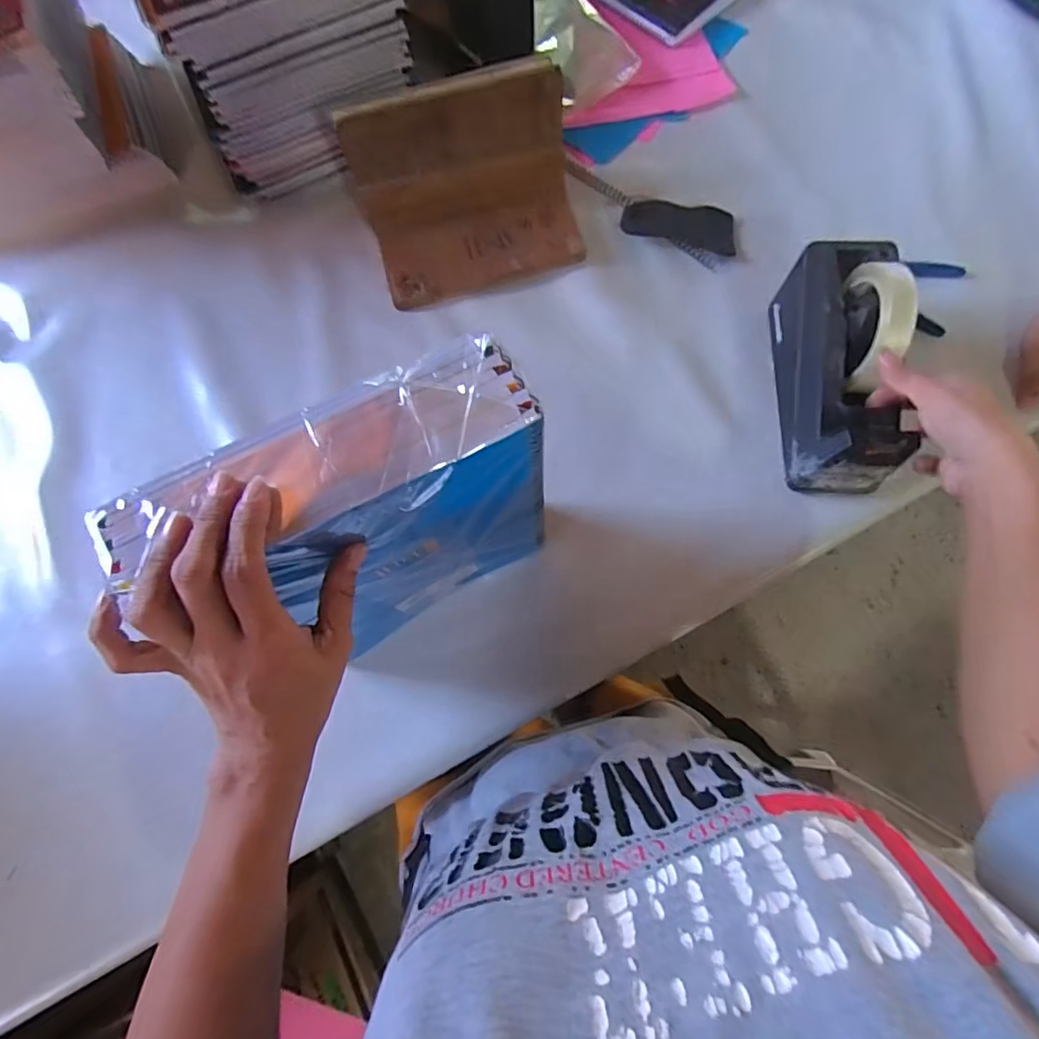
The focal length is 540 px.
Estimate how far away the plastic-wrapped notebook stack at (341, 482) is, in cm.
35.9
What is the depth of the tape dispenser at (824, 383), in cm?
45.7
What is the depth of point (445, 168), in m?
0.455
